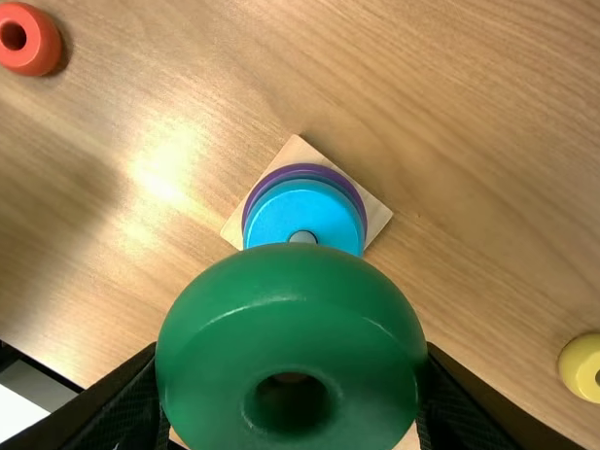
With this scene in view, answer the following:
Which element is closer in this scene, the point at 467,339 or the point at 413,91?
the point at 413,91

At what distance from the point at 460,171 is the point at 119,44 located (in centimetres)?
24.5

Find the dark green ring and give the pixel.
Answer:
[294, 325]

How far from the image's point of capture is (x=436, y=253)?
0.270 m

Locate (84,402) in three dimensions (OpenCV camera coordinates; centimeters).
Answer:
(-3.6, 3.0, 6.2)

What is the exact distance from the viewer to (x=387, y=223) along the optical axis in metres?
0.267

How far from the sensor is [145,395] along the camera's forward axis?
7.6cm

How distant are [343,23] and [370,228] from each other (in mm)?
133

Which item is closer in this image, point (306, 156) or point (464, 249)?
point (306, 156)

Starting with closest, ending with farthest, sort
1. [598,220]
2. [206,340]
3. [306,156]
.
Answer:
[206,340]
[306,156]
[598,220]

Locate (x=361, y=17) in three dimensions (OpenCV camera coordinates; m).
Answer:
(0.039, -0.132, 0.240)

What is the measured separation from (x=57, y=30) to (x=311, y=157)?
7.40 inches

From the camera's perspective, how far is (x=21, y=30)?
23.8cm

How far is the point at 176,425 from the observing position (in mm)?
83

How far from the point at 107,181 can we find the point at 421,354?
255mm

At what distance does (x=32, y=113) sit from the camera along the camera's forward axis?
0.850 ft

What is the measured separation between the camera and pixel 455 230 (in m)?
0.266

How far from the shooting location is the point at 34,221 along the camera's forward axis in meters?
0.275
